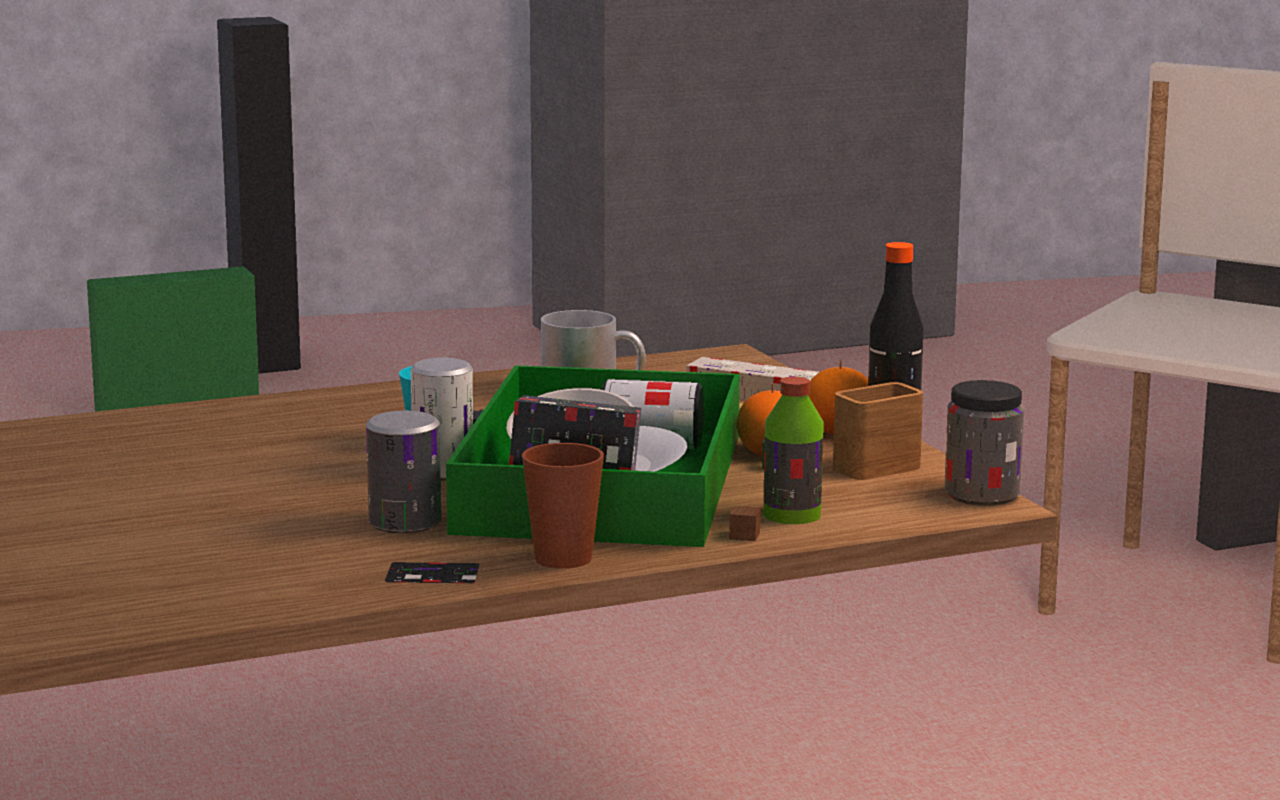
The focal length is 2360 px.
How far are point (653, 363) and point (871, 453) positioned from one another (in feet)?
1.74

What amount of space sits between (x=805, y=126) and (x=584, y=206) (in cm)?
52.6

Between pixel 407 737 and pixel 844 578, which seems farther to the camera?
pixel 844 578

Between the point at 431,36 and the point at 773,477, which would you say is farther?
the point at 431,36

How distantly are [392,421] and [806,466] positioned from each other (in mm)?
421

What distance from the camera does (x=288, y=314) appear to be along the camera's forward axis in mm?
5220

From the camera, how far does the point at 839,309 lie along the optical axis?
5.44 m

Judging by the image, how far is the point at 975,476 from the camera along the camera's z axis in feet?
8.08

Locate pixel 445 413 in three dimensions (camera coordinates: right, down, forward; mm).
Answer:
(-208, 14, 2524)

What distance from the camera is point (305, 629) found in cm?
215.3

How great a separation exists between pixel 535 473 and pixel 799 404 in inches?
11.88

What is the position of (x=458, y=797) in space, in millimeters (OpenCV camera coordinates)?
(-244, 535, 3178)

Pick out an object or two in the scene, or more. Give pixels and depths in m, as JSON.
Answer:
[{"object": "box", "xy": [576, 428], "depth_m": 2.381}, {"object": "cup", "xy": [563, 501], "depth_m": 2.259}]

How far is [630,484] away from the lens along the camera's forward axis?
2.34 m

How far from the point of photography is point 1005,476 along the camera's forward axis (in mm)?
2464

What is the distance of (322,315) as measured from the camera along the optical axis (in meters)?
5.75

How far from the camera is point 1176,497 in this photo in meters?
4.42

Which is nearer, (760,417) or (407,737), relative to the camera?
(760,417)
